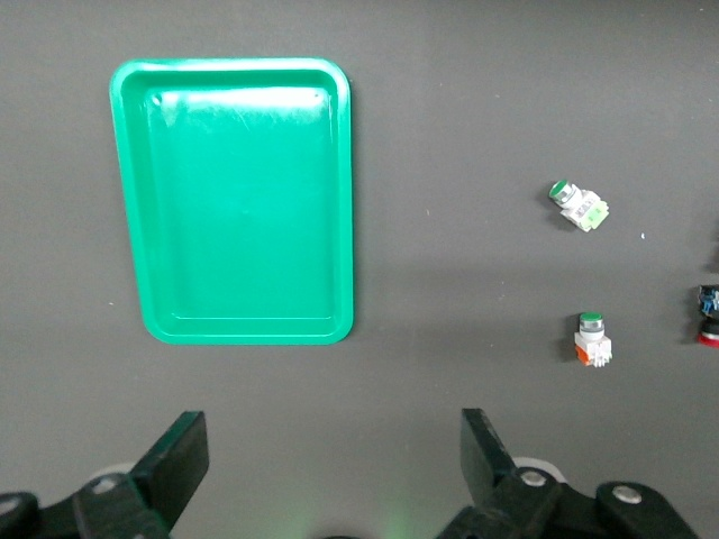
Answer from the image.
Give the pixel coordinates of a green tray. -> x=230, y=202
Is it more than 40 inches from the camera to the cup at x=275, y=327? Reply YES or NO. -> I'd need a view that shows the cup, and this one doesn't.
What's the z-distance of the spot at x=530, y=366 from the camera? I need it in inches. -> 23.0 inches
